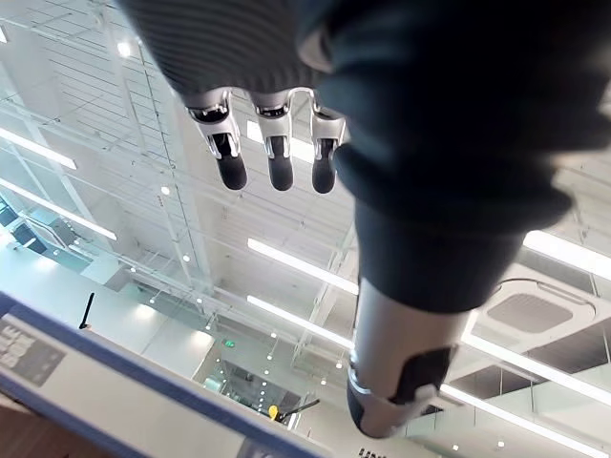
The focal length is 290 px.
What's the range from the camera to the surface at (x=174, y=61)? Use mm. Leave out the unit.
63
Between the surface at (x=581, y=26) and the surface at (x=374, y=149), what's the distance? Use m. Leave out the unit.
0.028
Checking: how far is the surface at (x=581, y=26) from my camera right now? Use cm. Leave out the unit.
3.3
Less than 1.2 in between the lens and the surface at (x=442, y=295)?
no
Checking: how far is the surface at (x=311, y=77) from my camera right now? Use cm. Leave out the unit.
7.1
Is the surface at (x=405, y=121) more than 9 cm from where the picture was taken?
no
